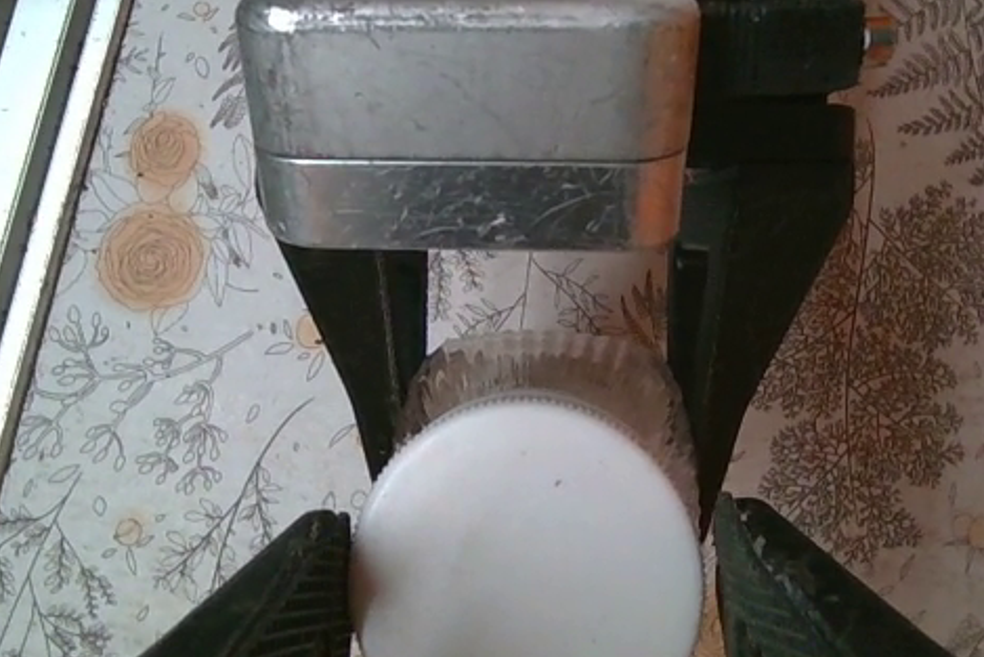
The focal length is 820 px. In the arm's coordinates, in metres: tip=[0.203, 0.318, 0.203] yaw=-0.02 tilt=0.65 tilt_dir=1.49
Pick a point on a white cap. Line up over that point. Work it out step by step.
White cap: pixel (529, 574)
Spot straight below the gripper: (534, 541)
Offset right in the picture ≈ -0.001 m
Offset up in the picture ≈ -0.002 m
Picture right, in the arm's axes = (cos(yaw), sin(yaw)) = (cos(-0.02), sin(-0.02)) = (1.000, -0.020)
Picture up, in the arm's axes = (-sin(yaw), cos(yaw)) = (0.020, 1.000)
Move = offset right × picture right + offset up × picture up = -0.001 × (1.000, -0.020) + (-0.002) × (0.020, 1.000) = (-0.001, -0.002) m
Target = tip + move = (0.203, 0.318) + (-0.001, -0.002) = (0.202, 0.316) m
Distance to move = √((-0.001)² + (-0.002)²) = 0.002 m
Lined up already (within 0.02 m)? 0.002 < 0.02, so yes
